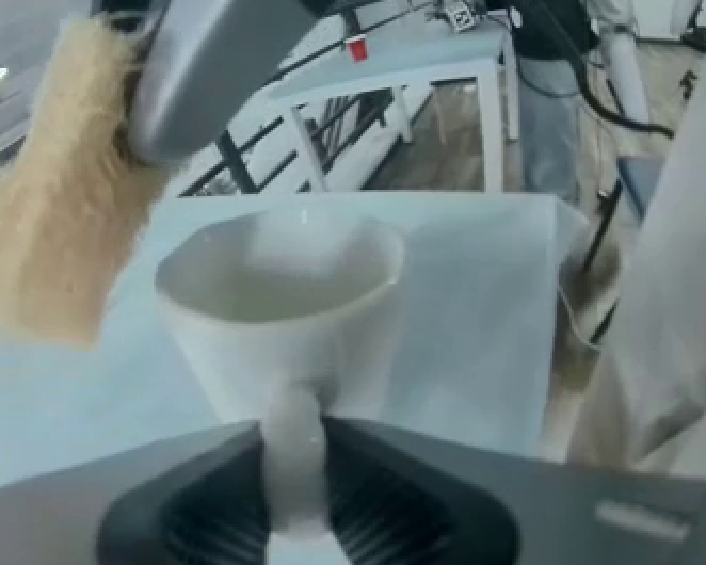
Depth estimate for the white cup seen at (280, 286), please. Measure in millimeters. Depth: 156 millimeters.
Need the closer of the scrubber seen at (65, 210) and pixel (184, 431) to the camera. The scrubber seen at (65, 210) is nearer.
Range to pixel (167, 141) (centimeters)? Estimated at 6.1 centimeters.
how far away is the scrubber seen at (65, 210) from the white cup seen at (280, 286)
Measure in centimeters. roughly 10.9 centimeters
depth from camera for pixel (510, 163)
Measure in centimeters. Maybe 173.1 centimeters.
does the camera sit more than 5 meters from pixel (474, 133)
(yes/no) No.
